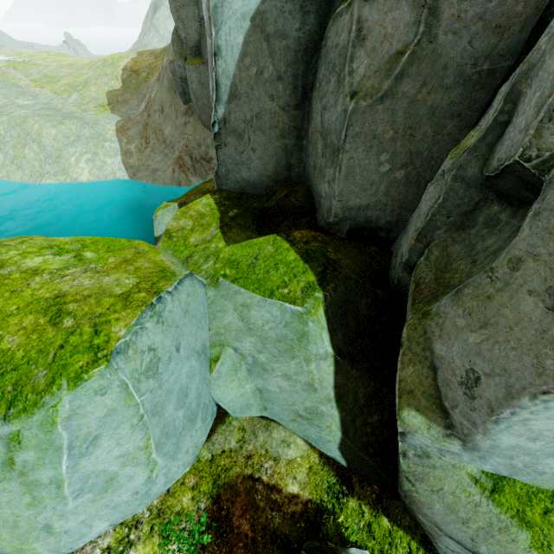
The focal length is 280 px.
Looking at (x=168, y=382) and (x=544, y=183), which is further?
(x=168, y=382)

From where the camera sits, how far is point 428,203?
372 cm

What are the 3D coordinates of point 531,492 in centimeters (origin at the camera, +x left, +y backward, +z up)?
(-214, -234, -182)

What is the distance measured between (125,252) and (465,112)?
506 centimetres

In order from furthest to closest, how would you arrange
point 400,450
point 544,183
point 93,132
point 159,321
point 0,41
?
1. point 0,41
2. point 93,132
3. point 400,450
4. point 159,321
5. point 544,183

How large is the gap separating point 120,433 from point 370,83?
16.7ft

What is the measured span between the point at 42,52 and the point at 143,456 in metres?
84.9

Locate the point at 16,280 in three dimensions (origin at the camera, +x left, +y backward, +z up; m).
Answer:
(2.48, -2.63, -0.03)

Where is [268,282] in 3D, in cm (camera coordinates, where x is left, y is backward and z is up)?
(11, -366, -7)

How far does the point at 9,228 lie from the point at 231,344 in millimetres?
29810

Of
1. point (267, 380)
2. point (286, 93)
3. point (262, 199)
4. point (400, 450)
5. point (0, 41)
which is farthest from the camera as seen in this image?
point (0, 41)

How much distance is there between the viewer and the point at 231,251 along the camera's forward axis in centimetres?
401

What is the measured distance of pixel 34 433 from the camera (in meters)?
2.00

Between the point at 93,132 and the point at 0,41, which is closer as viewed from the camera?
the point at 93,132

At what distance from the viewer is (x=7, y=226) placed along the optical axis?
23438 mm

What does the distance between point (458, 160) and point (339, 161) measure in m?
1.88

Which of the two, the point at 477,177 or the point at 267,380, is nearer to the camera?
the point at 477,177

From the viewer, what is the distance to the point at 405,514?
3.54 metres

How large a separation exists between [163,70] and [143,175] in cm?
930

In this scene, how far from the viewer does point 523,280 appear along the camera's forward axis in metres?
2.01

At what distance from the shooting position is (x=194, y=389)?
3322 millimetres

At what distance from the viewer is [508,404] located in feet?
6.52

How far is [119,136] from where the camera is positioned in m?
25.7
